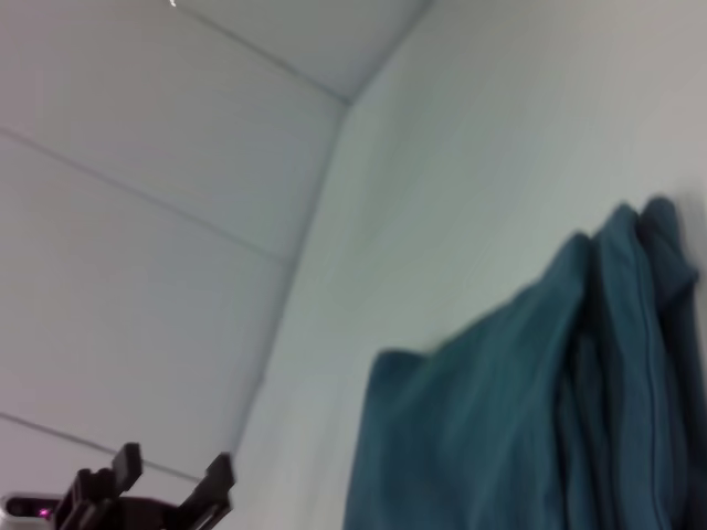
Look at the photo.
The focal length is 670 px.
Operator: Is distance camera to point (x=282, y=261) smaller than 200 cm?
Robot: yes
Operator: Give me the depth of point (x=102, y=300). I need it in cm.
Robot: The camera sees point (x=102, y=300) at a depth of 95.1 cm.
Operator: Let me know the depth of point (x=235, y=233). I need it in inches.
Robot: Point (x=235, y=233) appears at a camera distance of 42.8 in.
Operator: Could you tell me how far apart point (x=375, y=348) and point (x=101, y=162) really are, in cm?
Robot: Point (x=375, y=348) and point (x=101, y=162) sit about 60.3 cm from each other.
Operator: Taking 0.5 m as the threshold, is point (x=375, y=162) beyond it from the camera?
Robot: yes
